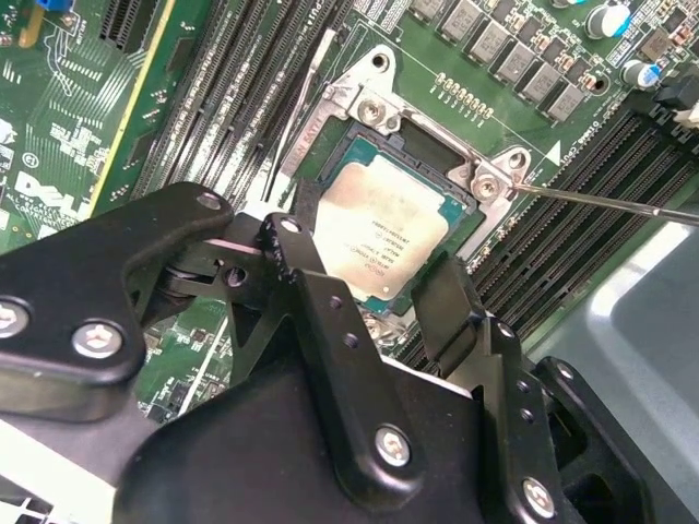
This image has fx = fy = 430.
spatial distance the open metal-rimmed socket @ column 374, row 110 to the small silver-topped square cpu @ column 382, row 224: 0.04 metres
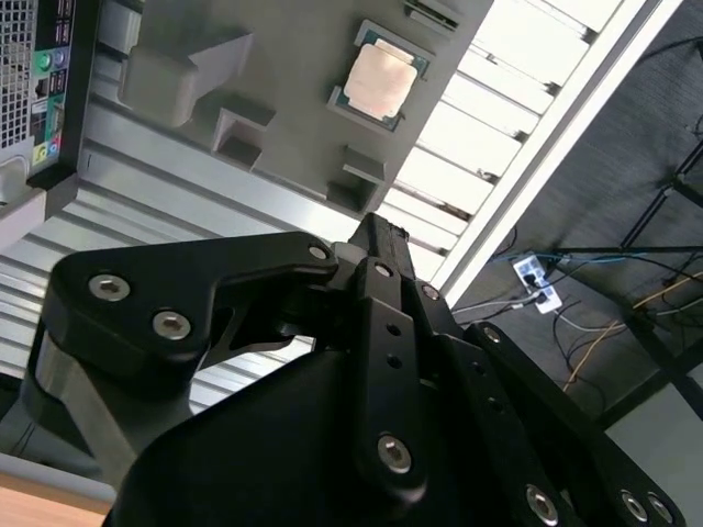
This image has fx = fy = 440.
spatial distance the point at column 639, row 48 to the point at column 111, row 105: 0.40 metres
